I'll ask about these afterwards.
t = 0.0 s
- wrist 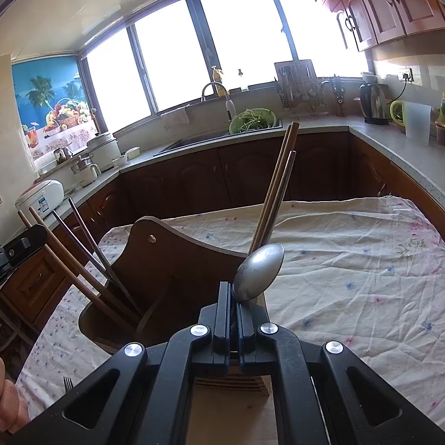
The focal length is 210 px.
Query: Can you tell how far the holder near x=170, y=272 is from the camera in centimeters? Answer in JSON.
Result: {"value_cm": 16.0}
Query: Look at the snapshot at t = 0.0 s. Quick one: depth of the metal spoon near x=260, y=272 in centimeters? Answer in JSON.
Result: {"value_cm": 9.9}
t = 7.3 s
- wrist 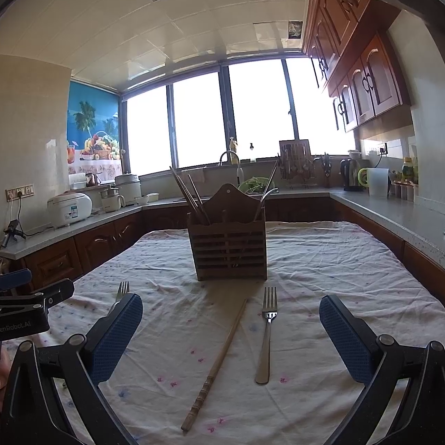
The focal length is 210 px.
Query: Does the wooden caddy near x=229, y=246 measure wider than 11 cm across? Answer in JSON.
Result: {"value": true}
